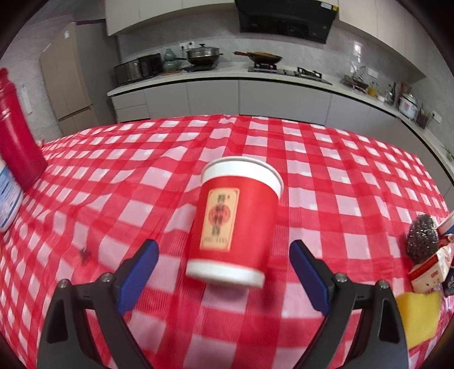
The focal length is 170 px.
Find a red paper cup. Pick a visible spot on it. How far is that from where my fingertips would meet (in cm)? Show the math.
Where the fingertips would meet: pixel (221, 238), depth ≈ 13.1 cm
Red paper cup: pixel (235, 224), depth ≈ 10.3 cm
Ahead = object depth - fingertip depth = 10.3 - 13.1 = -2.8 cm
Right of the fingertips ≈ 0.9 cm
Down from the fingertips ≈ -1.6 cm
Total distance = sqrt(ahead^2 + right^2 + down^2) = sqrt((-2.8)^2 + 0.9^2 + (-1.6)^2) = 3.3 cm
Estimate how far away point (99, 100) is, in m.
1.318
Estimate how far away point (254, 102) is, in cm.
127.3
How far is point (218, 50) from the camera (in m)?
1.257
